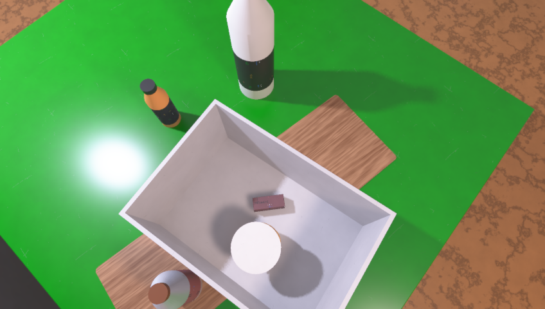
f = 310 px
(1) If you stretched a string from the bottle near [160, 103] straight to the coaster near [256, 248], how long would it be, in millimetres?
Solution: 355
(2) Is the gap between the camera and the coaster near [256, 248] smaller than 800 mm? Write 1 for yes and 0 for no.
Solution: 1
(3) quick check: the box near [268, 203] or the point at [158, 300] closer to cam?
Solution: point at [158, 300]
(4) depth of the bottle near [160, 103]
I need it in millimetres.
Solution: 650
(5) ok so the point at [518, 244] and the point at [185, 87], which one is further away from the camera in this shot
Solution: point at [518, 244]
